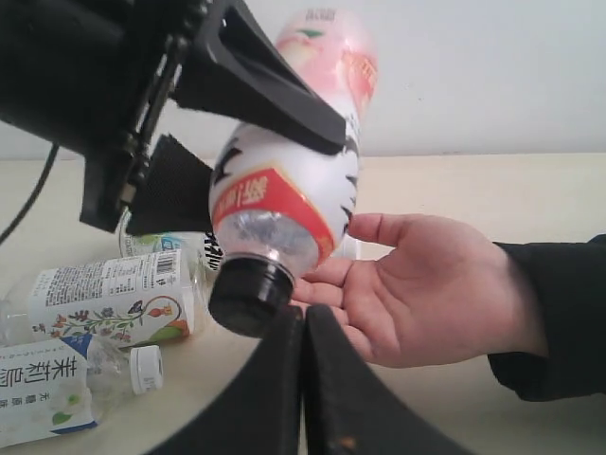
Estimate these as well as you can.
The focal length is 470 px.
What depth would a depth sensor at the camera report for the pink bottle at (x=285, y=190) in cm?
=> 15.9
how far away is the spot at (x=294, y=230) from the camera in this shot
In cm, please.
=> 15.9
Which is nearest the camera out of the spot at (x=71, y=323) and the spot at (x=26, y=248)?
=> spot at (x=71, y=323)
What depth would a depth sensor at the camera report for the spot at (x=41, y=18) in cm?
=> 13.6
